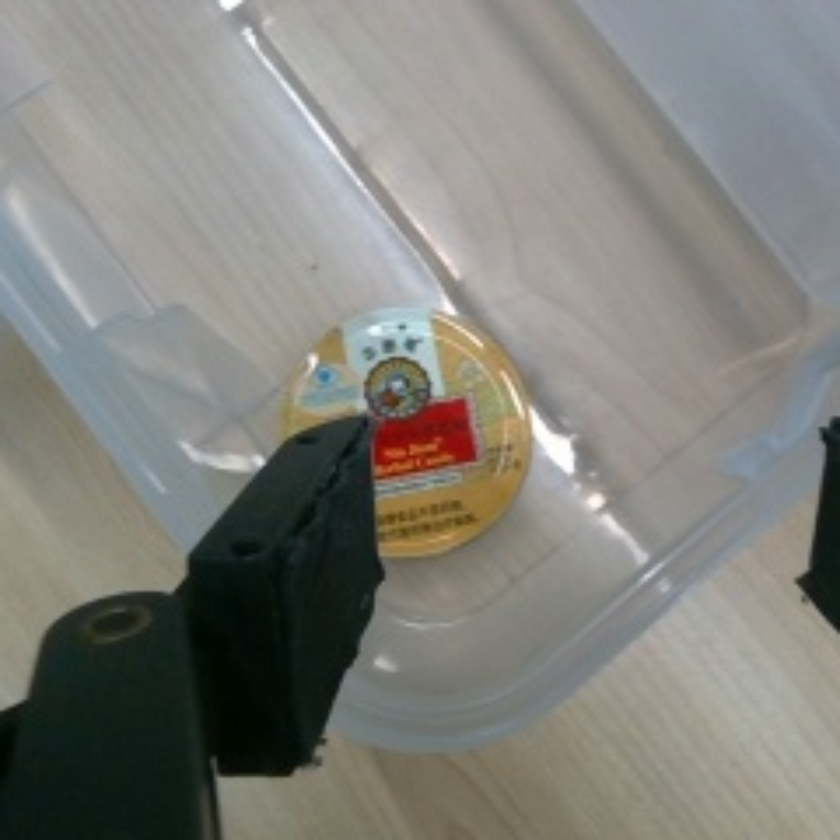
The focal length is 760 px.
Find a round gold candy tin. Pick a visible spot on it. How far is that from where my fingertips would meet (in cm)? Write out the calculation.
Where the fingertips would meet: at (591, 463), depth ≈ 11.2 cm
Round gold candy tin: at (404, 365), depth ≈ 21.1 cm
Ahead = object depth - fingertip depth = 21.1 - 11.2 = 9.9 cm
Right of the fingertips ≈ -4.4 cm
Down from the fingertips ≈ -2.1 cm
Distance = √(ahead² + right² + down²) = √(9.9² + (-4.4)² + (-2.1)²) = 11.0 cm
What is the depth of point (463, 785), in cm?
22.4
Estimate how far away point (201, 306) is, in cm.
23.3
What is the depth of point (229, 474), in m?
0.226
